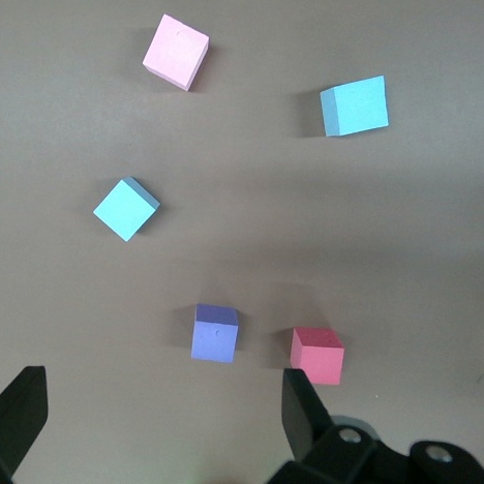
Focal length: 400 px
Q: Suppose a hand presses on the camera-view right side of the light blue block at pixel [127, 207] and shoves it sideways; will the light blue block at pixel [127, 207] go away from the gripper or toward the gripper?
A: away from the gripper
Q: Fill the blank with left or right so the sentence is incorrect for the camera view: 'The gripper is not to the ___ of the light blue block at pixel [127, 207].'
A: right
